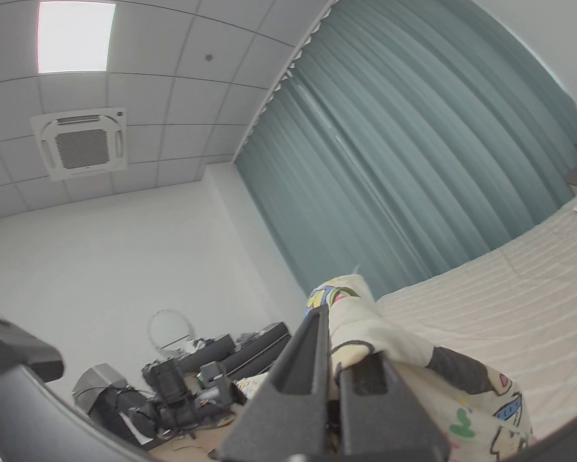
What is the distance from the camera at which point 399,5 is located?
1075mm

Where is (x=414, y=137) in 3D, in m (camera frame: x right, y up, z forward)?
(0.957, 0.692, 1.429)

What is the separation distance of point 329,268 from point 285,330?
960 millimetres

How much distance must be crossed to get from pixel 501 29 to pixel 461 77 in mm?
476

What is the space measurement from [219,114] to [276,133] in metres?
0.727

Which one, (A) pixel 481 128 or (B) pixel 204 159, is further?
(B) pixel 204 159

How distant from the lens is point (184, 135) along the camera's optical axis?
2445mm

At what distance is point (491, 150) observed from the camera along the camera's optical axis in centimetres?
105.6

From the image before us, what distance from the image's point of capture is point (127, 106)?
168.5cm

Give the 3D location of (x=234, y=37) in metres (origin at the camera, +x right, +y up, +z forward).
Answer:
(-0.557, 1.679, 1.554)

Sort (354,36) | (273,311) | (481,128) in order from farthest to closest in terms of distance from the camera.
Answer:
(273,311) → (354,36) → (481,128)

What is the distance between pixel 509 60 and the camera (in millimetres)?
729

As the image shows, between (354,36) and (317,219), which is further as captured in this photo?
(317,219)

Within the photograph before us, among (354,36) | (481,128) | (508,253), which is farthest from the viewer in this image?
(354,36)

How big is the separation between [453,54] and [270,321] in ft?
11.306

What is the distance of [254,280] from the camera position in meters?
2.977

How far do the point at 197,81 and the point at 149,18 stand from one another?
787 millimetres

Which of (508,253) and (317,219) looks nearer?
(508,253)

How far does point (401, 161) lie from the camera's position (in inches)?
62.07

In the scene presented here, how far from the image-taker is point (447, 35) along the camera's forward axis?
94.4 centimetres

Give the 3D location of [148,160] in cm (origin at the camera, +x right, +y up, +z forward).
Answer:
(-176.2, 79.8, 248.7)

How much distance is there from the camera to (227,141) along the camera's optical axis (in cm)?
296.0

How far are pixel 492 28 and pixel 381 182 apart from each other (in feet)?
4.893
